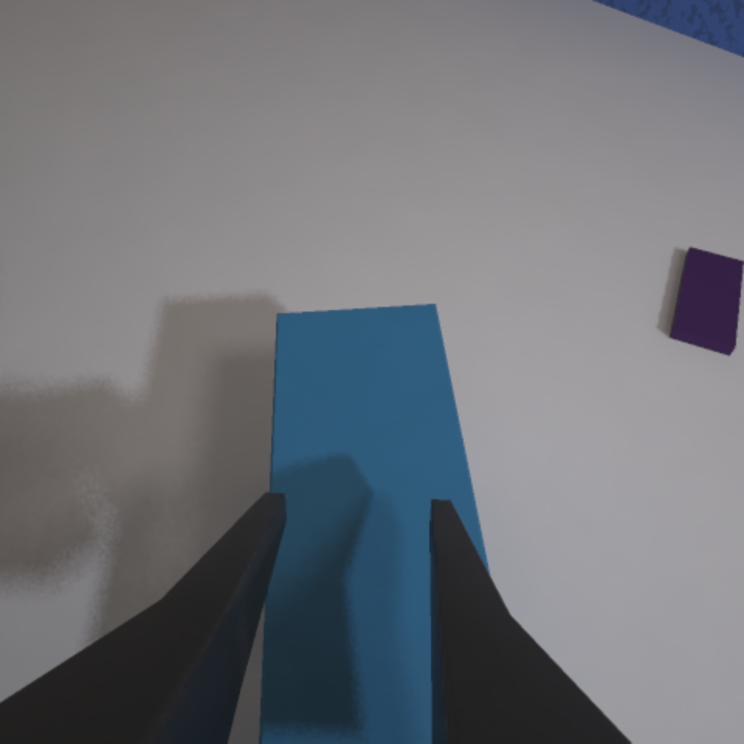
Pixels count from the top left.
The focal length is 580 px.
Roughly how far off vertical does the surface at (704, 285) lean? 90°
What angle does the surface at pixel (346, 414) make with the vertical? 90°
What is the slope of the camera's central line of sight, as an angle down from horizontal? 51°
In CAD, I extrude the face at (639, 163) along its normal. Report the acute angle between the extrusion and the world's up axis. 0°
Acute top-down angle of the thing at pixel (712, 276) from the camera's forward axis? 27°
